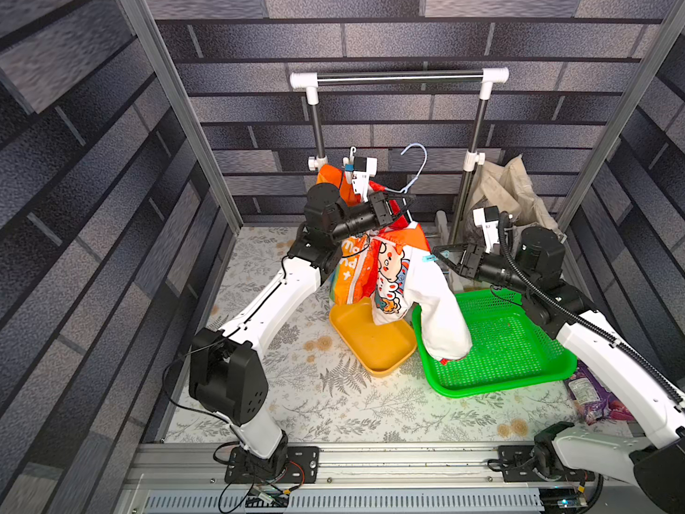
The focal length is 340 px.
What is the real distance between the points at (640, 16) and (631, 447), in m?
0.906
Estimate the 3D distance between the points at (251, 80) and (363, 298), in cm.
64.5
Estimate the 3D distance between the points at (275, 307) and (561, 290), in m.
0.457
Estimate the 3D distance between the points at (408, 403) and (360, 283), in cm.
32.3
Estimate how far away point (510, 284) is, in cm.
60.4
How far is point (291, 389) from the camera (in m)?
0.865
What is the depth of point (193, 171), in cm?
99.6
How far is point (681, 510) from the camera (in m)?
0.408
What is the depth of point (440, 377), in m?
0.884
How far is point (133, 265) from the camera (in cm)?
74.8
